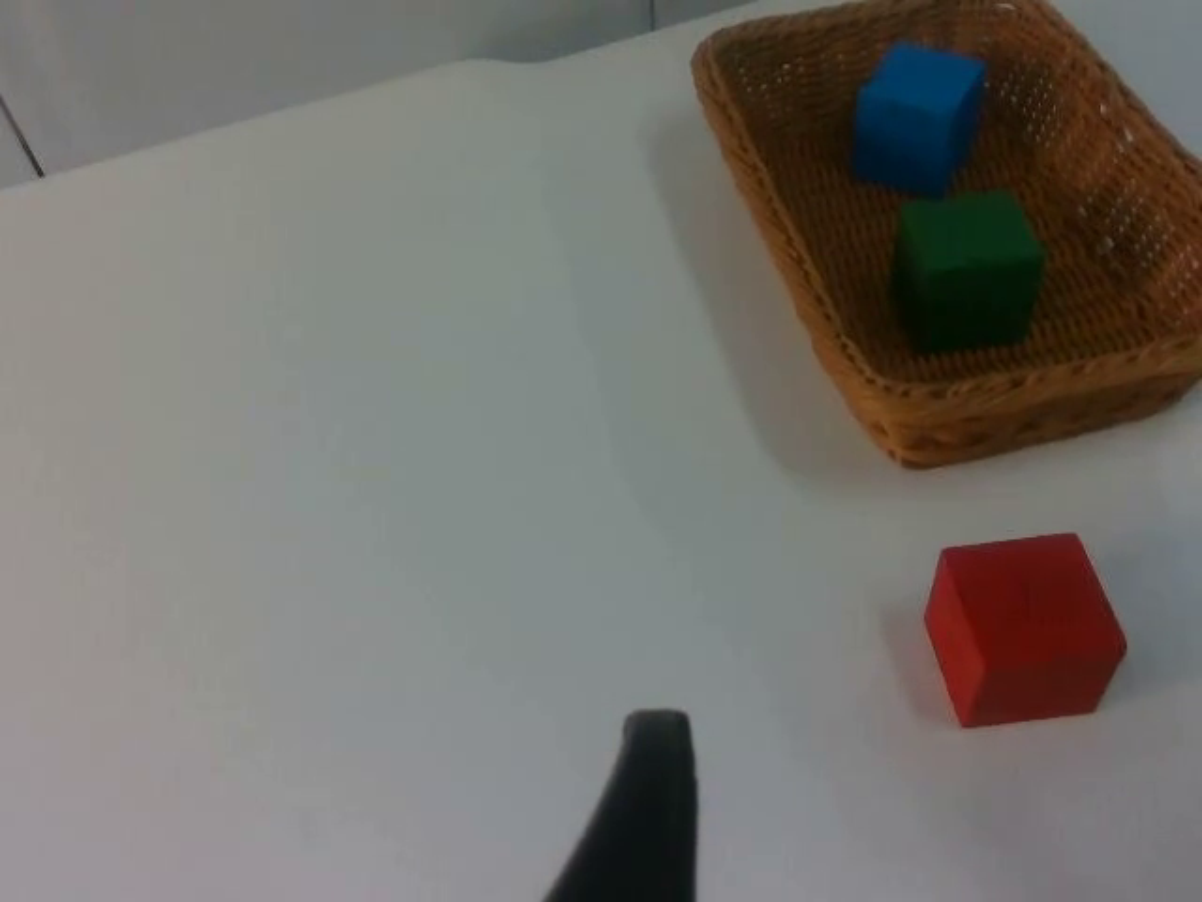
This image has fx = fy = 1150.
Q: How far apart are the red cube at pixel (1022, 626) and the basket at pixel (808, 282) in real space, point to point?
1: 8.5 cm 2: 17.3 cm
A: 2
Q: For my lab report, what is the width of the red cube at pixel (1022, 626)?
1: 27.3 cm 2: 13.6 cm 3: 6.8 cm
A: 3
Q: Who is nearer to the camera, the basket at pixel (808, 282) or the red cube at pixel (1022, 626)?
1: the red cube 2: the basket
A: 1
